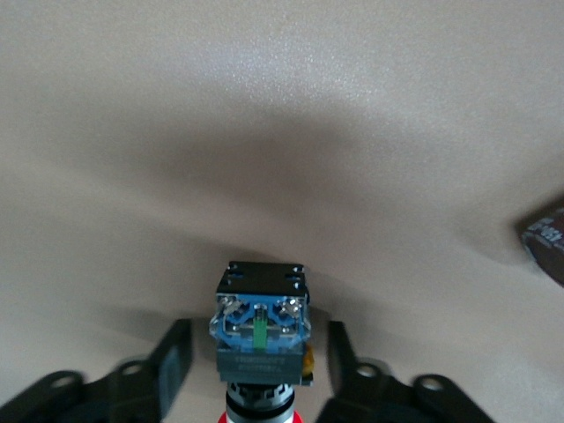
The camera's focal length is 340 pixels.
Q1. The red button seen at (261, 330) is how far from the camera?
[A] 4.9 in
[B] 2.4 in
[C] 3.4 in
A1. [A]

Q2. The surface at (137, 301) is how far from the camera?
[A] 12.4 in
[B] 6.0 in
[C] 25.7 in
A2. [B]

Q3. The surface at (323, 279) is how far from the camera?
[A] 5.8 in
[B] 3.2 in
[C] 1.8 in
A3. [A]

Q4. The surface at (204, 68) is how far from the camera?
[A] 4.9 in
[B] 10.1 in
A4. [A]

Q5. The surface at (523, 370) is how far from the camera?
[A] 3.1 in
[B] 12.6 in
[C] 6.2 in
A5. [C]

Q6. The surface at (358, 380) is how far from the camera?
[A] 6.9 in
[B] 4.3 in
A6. [B]

